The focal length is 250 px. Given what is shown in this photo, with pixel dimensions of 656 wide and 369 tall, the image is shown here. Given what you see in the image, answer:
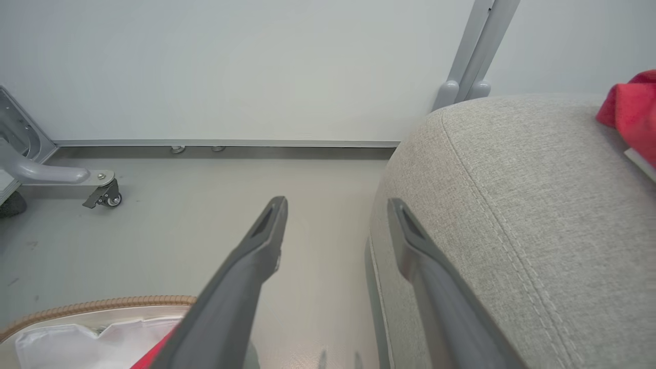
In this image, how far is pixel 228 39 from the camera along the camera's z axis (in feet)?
1.47

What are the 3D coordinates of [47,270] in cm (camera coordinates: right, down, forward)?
(-55.2, 17.1, 46.5)

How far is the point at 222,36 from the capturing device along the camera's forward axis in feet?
1.46

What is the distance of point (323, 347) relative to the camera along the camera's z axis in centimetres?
39.7

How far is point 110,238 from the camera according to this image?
0.52 metres

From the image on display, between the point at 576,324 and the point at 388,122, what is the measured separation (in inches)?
20.13

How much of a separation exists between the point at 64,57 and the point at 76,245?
377 millimetres

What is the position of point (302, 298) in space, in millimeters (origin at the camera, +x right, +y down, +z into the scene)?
(-45, 204, 446)

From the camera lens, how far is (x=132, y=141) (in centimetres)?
61.2

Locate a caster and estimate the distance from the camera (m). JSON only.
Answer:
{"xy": [102, 192], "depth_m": 0.530}

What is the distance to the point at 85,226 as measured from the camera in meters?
0.53

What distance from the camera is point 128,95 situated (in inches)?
20.47

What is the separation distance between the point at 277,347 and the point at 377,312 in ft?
0.57

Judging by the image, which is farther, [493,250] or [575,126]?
[575,126]

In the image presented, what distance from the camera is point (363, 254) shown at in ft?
1.65

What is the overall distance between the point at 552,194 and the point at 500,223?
1.58 inches

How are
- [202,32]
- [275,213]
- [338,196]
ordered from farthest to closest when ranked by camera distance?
[338,196] → [202,32] → [275,213]

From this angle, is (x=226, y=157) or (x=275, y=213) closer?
(x=275, y=213)
